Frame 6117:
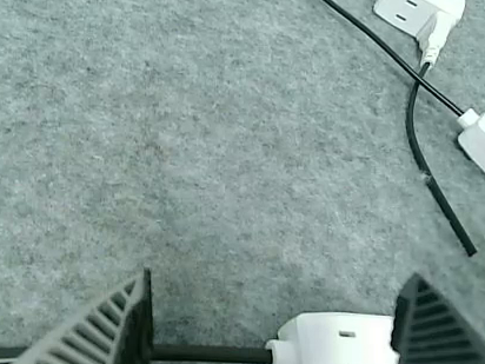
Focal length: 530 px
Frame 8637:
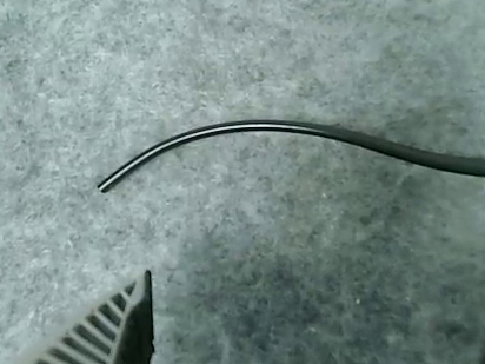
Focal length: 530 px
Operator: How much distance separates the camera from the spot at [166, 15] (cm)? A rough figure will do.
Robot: 18 cm
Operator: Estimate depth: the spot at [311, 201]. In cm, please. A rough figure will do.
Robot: 15 cm
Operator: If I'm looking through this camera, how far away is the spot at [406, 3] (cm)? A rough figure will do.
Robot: 17 cm
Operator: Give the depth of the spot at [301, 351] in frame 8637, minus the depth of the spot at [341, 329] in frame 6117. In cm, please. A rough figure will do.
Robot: -5 cm
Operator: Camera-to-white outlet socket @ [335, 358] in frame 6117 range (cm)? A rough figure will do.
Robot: 18 cm
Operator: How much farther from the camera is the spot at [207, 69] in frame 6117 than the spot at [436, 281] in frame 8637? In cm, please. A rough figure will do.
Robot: 12 cm
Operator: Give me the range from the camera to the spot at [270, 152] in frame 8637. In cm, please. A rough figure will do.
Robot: 16 cm
